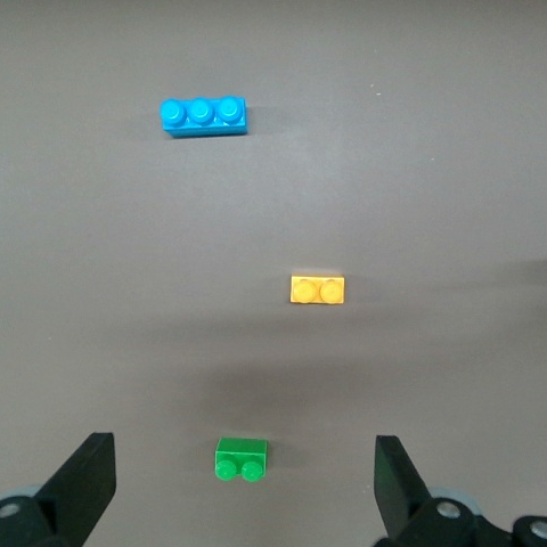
From the viewpoint of someone standing in front of the camera but facing toward the lens, on which side, left or right, does the yellow block at (310, 290) sit relative to the blue three-stud brick at (201, 116)? -> Left.
If the blue three-stud brick at (201, 116) tows the yellow block at (310, 290) behind it, which way is the pair heading in the image, left or right? -> Left.
